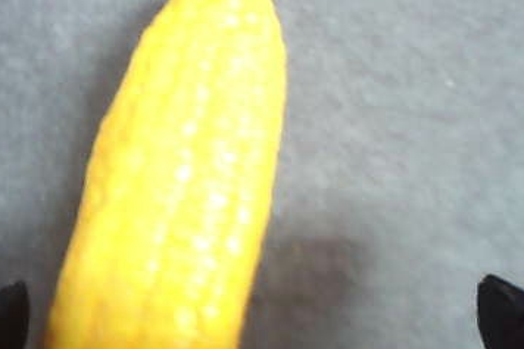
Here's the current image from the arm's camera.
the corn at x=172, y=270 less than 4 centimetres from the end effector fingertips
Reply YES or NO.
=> YES
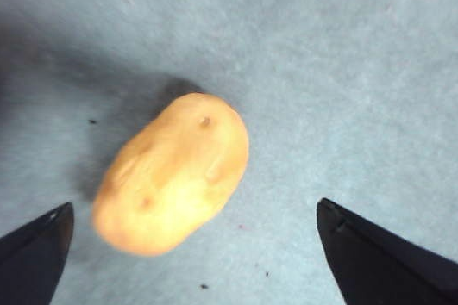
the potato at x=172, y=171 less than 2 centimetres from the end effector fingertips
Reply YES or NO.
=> NO
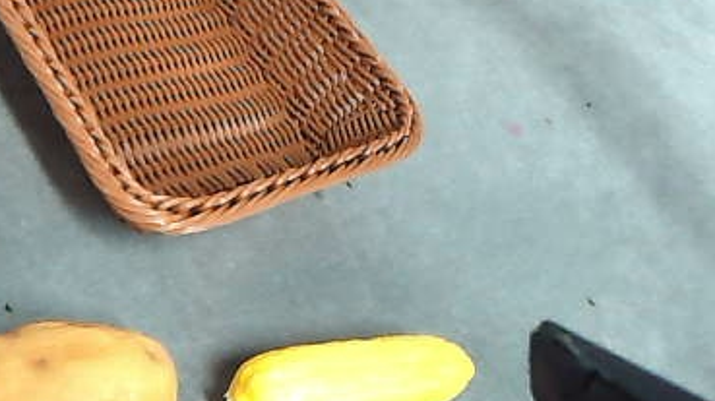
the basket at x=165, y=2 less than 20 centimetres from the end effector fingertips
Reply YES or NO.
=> NO
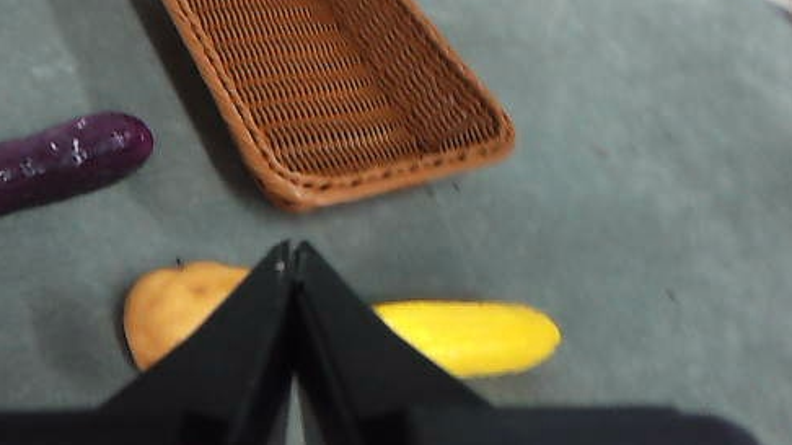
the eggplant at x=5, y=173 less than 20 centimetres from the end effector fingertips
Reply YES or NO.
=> NO
